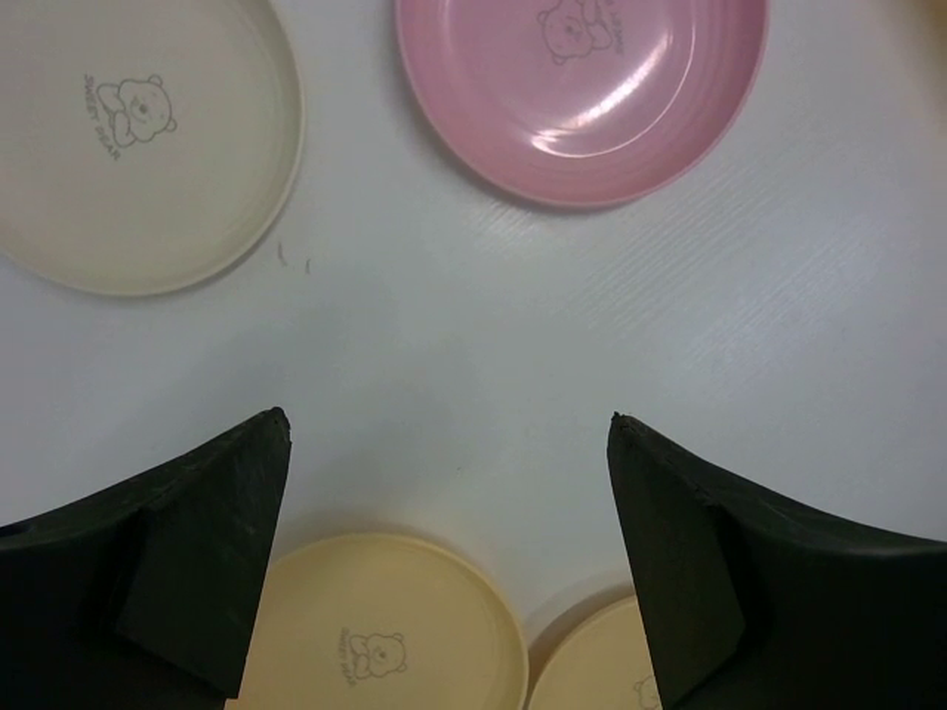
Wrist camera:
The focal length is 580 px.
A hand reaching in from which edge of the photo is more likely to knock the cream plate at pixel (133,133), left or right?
left
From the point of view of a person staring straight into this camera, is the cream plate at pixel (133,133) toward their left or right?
right
